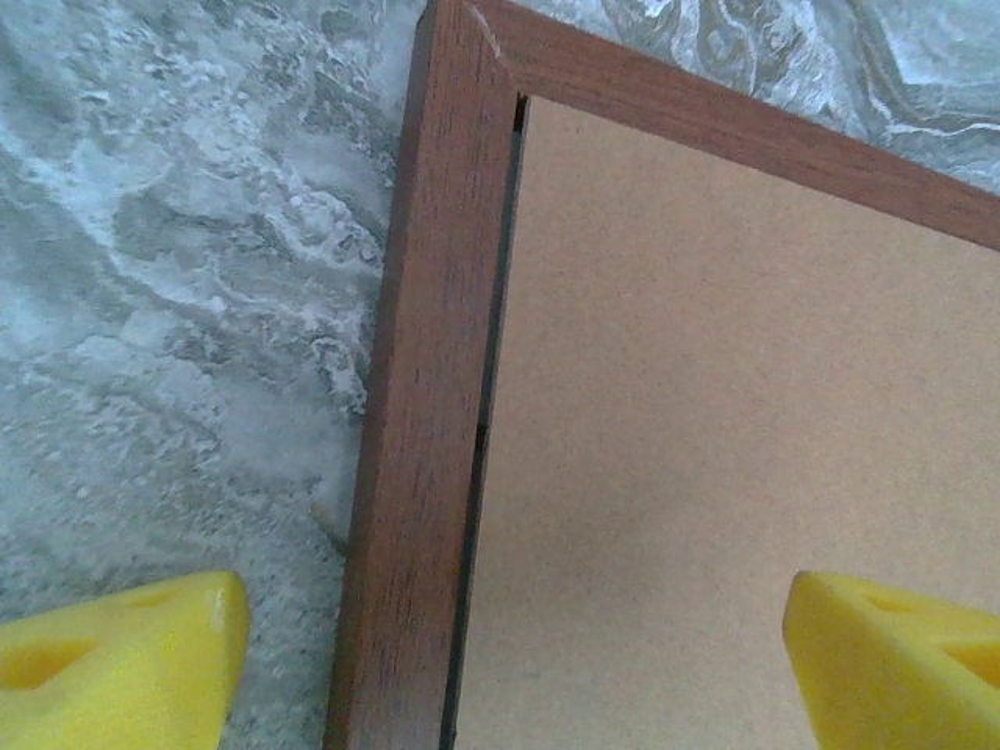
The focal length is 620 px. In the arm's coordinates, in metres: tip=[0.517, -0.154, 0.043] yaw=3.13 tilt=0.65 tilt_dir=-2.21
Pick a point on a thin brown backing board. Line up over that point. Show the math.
Thin brown backing board: pixel (747, 394)
Going straight down, the gripper lands at: (494, 590)
Gap right in the picture ≈ 0.054 m
Gap up in the picture ≈ 0.034 m
Picture right, in the arm's axes = (cos(yaw), sin(yaw)) = (cos(3.13), sin(3.13)) = (-1.000, 0.012)
Picture up, in the arm's axes = (-sin(yaw), cos(yaw)) = (-0.012, -1.000)
Move = gap right × picture right + gap up × picture up = 0.054 × (-1.000, 0.012) + 0.034 × (-0.012, -1.000) = (-0.054, -0.033) m
Target = tip + move = (0.517, -0.154) + (-0.054, -0.033) = (0.463, -0.187) m
Length of the move = √((-0.054)² + (-0.033)²) = 0.063 m
Lined up before moving (within 0.02 m)? 0.063 ≥ 0.02, so no
